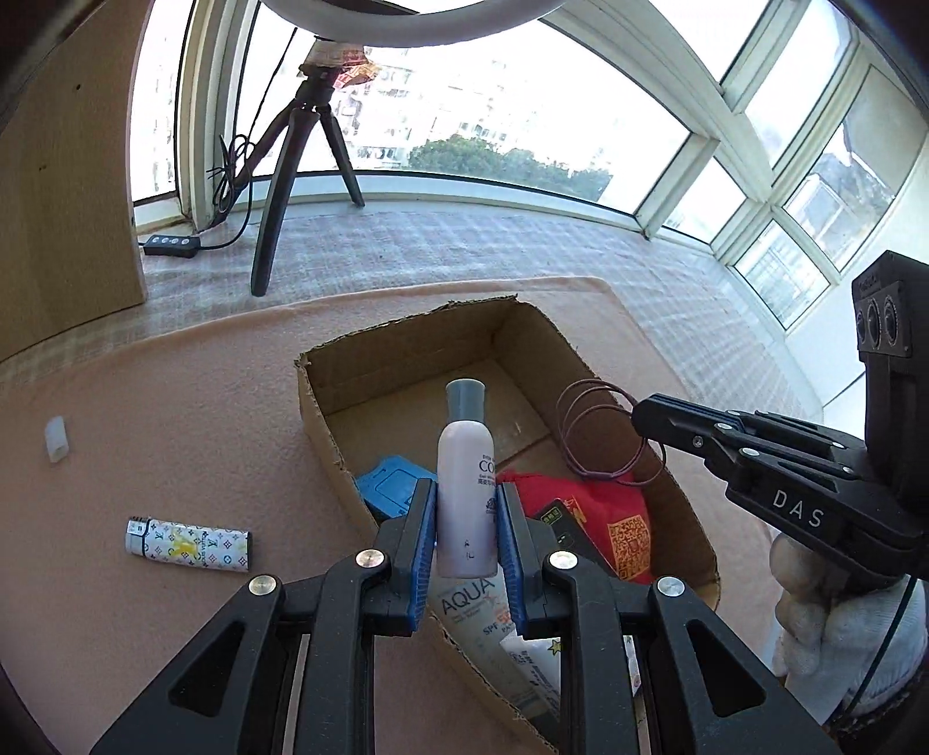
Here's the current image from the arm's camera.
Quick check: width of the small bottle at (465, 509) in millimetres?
19
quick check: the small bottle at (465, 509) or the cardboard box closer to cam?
small bottle
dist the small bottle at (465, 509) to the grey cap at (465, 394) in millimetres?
44
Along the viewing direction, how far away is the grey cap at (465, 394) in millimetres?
135
